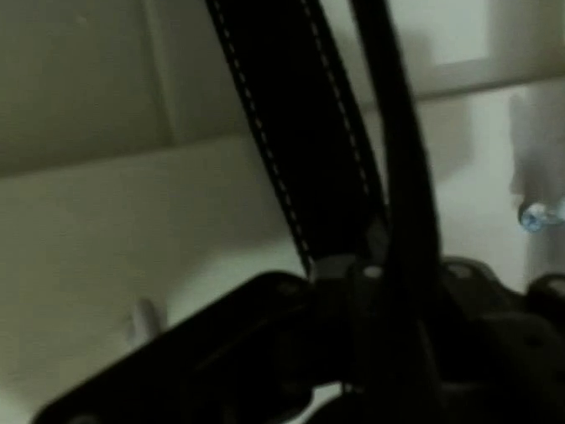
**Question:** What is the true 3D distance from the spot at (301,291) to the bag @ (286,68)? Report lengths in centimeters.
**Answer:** My estimate is 7.0 centimeters.

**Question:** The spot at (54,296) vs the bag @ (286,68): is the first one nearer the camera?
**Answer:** No

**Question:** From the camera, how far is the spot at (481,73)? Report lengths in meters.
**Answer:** The camera is 0.225 meters from the spot at (481,73).

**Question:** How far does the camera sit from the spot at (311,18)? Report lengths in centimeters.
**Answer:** Roughly 16.0 centimeters from the viewpoint.

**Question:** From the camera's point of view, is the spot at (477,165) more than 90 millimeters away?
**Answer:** Yes

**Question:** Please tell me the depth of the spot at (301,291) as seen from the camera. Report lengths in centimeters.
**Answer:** I'd estimate 12.0 centimeters.

